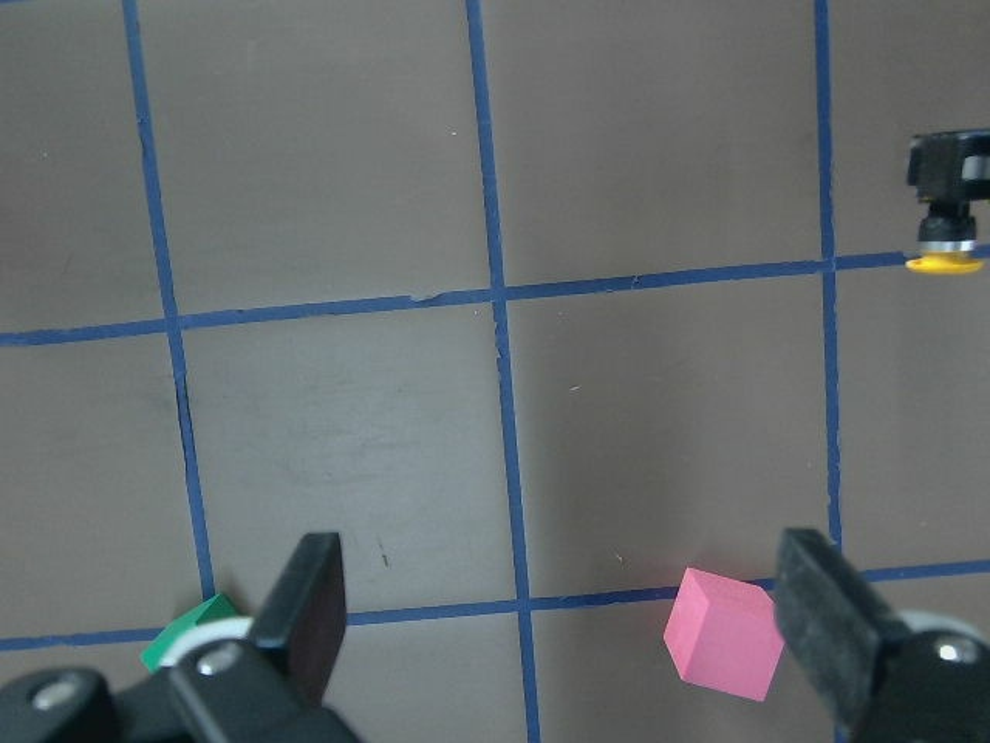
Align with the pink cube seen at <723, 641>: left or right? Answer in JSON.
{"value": "right"}

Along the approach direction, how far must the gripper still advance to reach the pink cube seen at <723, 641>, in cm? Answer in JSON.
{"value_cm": 29.2}

